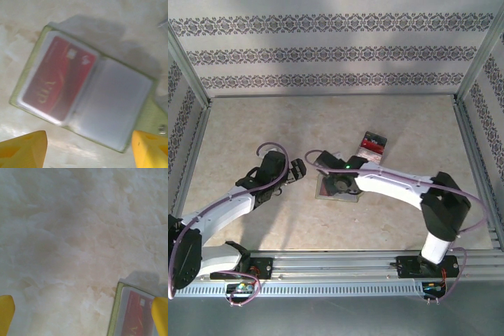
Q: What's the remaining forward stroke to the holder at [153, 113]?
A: 0.074 m.
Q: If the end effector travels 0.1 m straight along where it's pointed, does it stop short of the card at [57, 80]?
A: No.
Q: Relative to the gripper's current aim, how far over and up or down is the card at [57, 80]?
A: Left by 0.036 m; up by 0.008 m.
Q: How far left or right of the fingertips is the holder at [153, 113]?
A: Right by 0.083 m.
